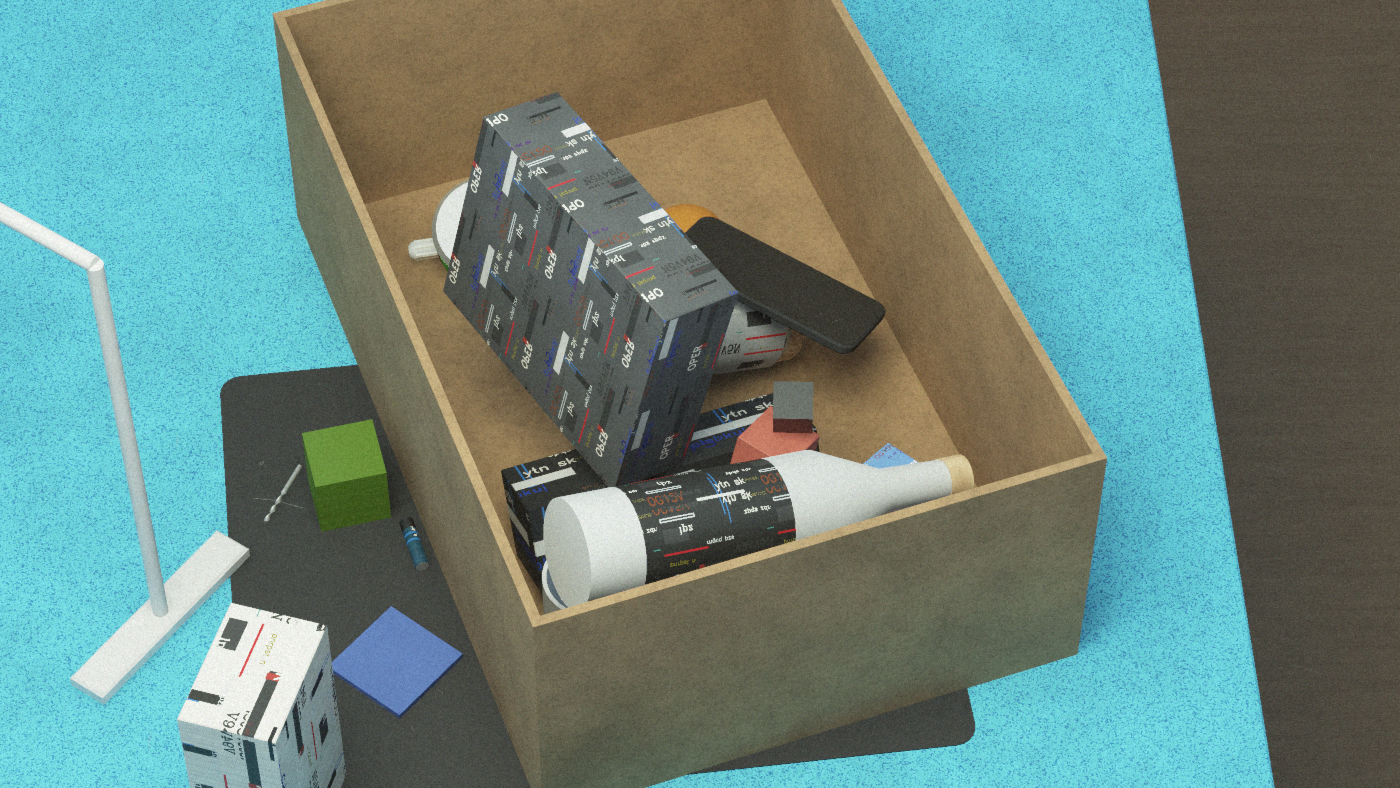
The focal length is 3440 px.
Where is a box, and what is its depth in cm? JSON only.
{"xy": [587, 290], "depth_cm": 233.2}
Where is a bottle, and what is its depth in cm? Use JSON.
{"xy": [723, 516], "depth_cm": 226.5}
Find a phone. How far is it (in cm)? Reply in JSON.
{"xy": [788, 287], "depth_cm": 253.8}
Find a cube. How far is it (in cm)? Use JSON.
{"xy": [792, 407], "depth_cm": 237.7}
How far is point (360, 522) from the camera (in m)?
2.507
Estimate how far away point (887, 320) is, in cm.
263.5
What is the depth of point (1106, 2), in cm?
287.2
